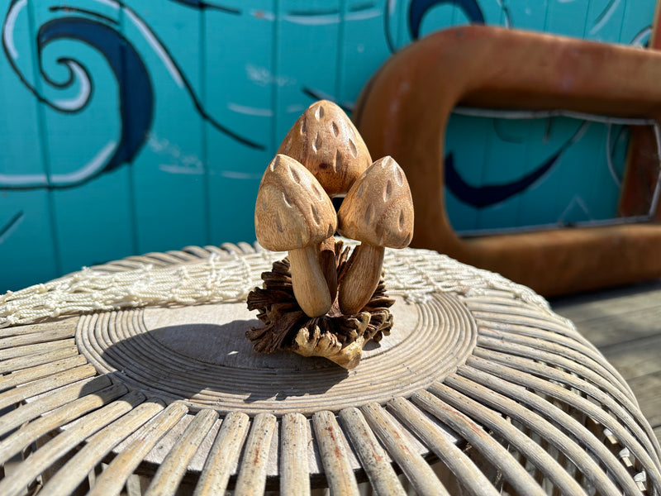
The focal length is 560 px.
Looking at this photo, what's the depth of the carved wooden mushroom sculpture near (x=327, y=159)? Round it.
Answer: About 0.35 metres
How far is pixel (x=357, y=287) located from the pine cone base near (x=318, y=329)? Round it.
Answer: About 0.04 metres
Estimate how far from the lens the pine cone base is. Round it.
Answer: About 0.33 metres
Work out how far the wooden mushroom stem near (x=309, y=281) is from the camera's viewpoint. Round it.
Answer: About 0.34 metres
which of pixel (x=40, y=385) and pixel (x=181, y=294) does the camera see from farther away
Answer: Pixel (x=181, y=294)
